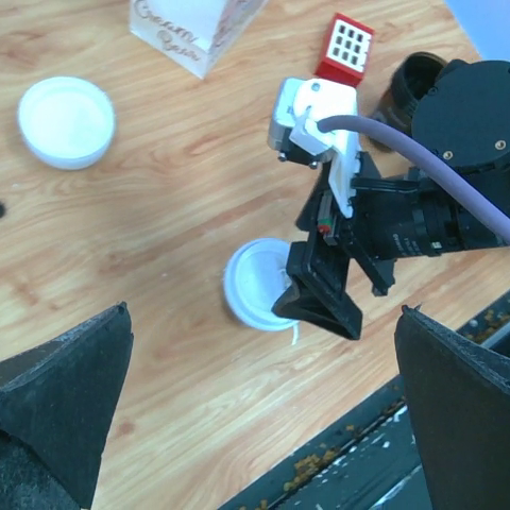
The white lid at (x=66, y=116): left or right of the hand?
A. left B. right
A. left
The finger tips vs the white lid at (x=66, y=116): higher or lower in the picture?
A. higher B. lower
B. lower
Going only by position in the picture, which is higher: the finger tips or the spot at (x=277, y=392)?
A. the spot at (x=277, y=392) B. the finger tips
B. the finger tips
